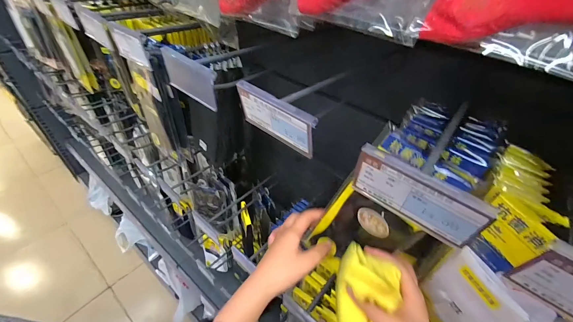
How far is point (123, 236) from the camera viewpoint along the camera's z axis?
56.22 inches

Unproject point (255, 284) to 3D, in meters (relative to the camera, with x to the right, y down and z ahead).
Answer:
(-0.038, 0.150, 0.321)

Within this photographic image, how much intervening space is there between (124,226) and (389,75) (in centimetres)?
154.2

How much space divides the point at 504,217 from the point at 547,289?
0.12 meters

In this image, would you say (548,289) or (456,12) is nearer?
(548,289)

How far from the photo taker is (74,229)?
171.1 cm

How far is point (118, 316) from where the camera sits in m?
1.30

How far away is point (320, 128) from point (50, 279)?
1.90m

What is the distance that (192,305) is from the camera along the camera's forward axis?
1.11m

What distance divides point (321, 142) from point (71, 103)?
3.740ft

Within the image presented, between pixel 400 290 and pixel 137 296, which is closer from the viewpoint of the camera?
pixel 400 290

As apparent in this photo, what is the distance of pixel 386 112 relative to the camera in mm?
517

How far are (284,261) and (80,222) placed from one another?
1.94 metres

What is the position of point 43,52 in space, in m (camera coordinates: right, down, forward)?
(-0.838, -0.373, 0.907)

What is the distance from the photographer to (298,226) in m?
0.36

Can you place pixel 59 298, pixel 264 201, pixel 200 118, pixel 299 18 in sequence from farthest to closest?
1. pixel 59 298
2. pixel 264 201
3. pixel 200 118
4. pixel 299 18

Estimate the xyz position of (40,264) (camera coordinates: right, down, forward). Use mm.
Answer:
(-1547, 649, 1655)

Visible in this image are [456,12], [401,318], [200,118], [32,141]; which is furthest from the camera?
[32,141]

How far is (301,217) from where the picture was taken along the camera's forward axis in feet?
1.23

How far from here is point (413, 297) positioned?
0.30 m

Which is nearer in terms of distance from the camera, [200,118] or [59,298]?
[200,118]

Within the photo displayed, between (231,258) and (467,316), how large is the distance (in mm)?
765

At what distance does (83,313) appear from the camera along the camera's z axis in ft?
4.00
